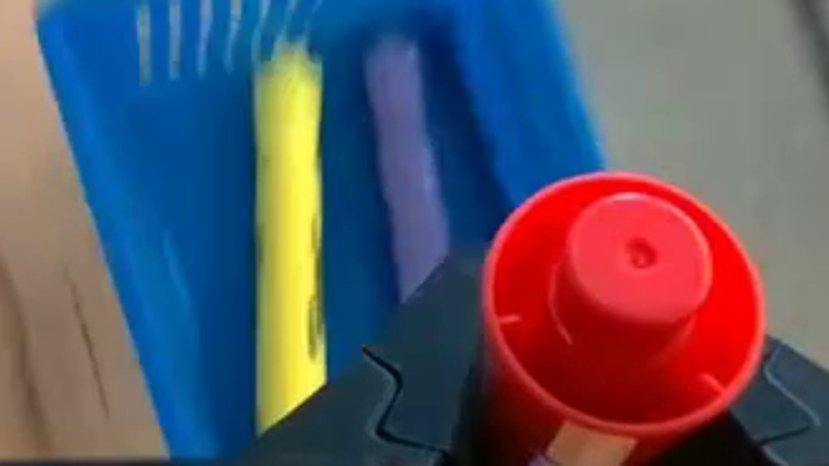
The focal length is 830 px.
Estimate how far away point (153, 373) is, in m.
0.161
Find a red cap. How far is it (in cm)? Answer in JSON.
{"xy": [561, 459], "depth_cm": 7.1}
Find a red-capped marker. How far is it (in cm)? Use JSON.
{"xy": [624, 305], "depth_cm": 6.1}
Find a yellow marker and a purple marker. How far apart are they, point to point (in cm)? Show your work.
Yellow marker: at (287, 239), depth: about 21.3 cm
Purple marker: at (404, 165), depth: about 23.0 cm
Gap in the image plane: about 3.4 cm
Depth gap = 23.0 - 21.3 = 1.7 cm
Total distance = sqrt(gap in the image plane^2 + depth gap^2) = sqrt(3.4^2 + 1.7^2) = 3.8 cm
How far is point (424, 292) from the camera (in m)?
0.088
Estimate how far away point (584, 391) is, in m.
0.063
